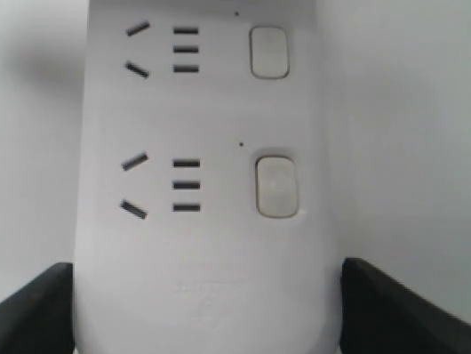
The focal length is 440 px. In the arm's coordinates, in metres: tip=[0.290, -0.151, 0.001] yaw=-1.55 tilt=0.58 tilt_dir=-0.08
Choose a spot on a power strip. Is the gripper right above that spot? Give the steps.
Power strip: pixel (205, 302)
Spot straight below the gripper: (209, 310)
Gap right in the picture ≈ -0.003 m
Gap up in the picture ≈ 0.002 m
Picture right, in the arm's axes = (cos(yaw), sin(yaw)) = (cos(-1.55), sin(-1.55)) = (0.021, -1.000)
Picture up, in the arm's axes = (-sin(yaw), cos(yaw)) = (1.000, 0.021)
Move = gap right × picture right + gap up × picture up = -0.003 × (0.021, -1.000) + 0.002 × (1.000, 0.021) = (0.002, 0.003) m
Goal = tip + move = (0.290, -0.151) + (0.002, 0.003) = (0.292, -0.148) m
Distance to move = √(0.002² + 0.003²) = 0.004 m
Lined up (within 0.02 m)? 0.004 < 0.02, so yes
